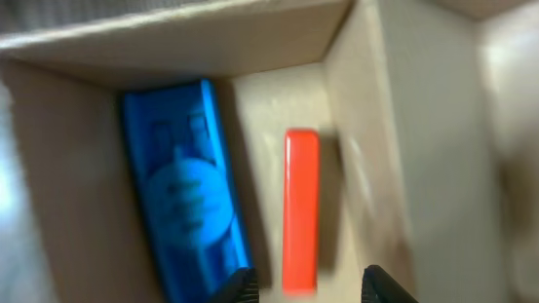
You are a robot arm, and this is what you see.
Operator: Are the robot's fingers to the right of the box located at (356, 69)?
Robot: no
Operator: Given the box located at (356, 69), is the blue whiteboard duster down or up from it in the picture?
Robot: down
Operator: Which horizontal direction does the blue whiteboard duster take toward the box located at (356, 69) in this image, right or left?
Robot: right
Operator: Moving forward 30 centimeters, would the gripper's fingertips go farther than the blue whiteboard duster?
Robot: yes
